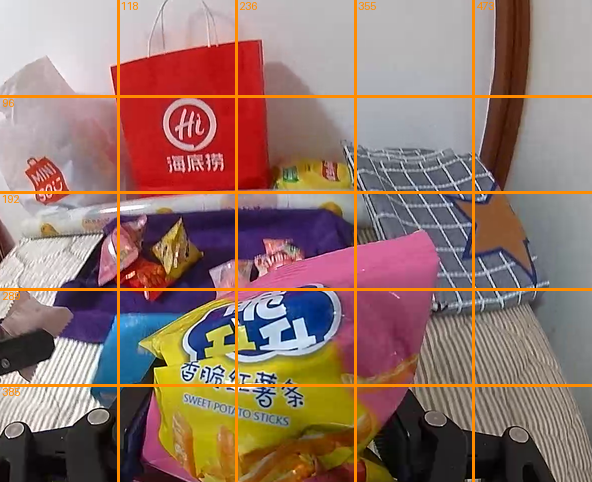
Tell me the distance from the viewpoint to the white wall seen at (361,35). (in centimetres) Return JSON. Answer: {"result_cm": 45.0}
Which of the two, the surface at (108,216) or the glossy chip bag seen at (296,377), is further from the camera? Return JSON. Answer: {"result": "surface at (108,216)"}
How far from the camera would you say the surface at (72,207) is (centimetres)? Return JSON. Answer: {"result_cm": 44.3}
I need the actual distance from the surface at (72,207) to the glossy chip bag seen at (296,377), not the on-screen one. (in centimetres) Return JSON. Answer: {"result_cm": 55.3}
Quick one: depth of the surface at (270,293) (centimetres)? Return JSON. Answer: {"result_cm": 8.5}
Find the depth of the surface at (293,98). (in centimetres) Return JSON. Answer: {"result_cm": 51.7}
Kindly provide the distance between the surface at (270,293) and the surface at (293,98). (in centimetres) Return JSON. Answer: {"result_cm": 51.0}
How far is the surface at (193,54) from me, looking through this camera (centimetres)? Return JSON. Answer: {"result_cm": 35.5}
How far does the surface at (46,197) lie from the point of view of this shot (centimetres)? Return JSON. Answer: {"result_cm": 42.1}
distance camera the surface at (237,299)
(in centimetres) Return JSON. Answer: {"result_cm": 8.9}
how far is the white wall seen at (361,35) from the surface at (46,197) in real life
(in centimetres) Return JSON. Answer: {"result_cm": 62.8}
